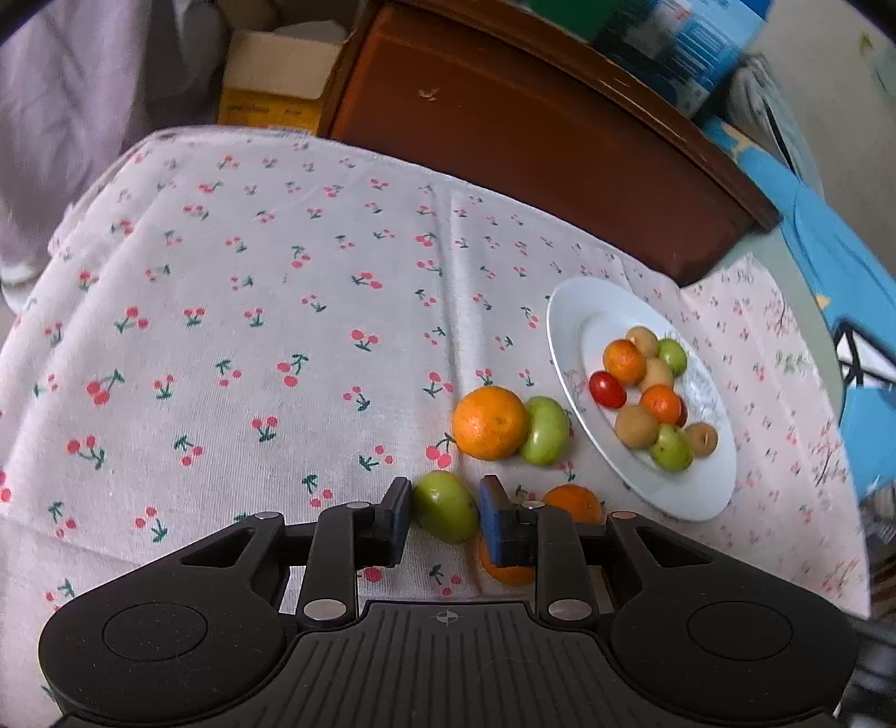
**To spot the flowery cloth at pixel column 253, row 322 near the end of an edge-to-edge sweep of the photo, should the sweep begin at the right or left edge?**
right

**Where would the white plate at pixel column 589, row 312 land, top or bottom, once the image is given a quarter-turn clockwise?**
bottom

